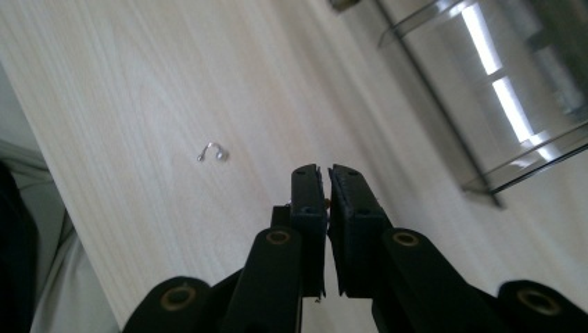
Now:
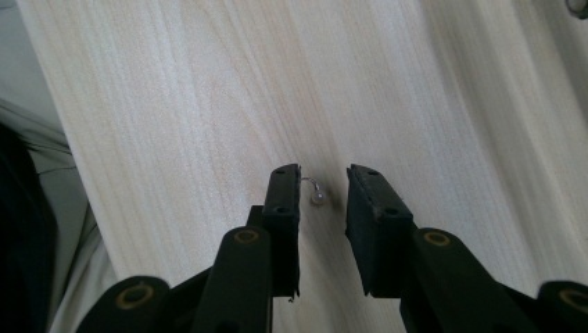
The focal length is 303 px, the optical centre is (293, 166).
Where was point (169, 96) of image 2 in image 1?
[110, 98]
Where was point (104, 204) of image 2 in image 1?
[67, 184]
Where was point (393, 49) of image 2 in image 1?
[263, 47]
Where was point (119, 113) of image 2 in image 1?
[74, 115]
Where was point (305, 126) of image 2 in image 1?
[209, 108]
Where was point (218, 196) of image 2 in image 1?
[151, 166]
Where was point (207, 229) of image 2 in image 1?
[145, 192]
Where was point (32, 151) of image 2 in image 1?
[13, 172]
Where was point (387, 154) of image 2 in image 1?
[269, 120]
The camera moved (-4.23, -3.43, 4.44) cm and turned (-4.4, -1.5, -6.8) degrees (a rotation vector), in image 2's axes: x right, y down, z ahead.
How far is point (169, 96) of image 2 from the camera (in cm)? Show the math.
Match in image 1: (110, 98)
Lens distortion: small
Corrected for the turn = (110, 98) rotated by (4.4, 1.5, 6.8) degrees = (127, 53)
Shift in y = 53 - 96 = -43 px
Pixels from centre = 53 - 166 = -113 px
Depth = (focal length * move down - pixels from centre * move ahead) / shift = (303 * (-3.43) - (-113) * 4.44) / (-43) = (-1039.29 - (-501.72)) / (-43) = -537.57 / (-43) = 12.5 cm
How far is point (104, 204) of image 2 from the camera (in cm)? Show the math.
Match in image 1: (67, 184)
Lens distortion: small
Corrected for the turn = (67, 184) rotated by (4.4, 1.5, 6.8) degrees = (80, 135)
Shift in y = 135 - 204 = -69 px
Pixels from centre = 135 - 166 = -31 px
Depth = (focal length * move down - pixels from centre * move ahead) / shift = (303 * (-3.43) - (-31) * 4.44) / (-69) = (-1039.29 - (-137.64)) / (-69) = -901.65 / (-69) = 13.1 cm
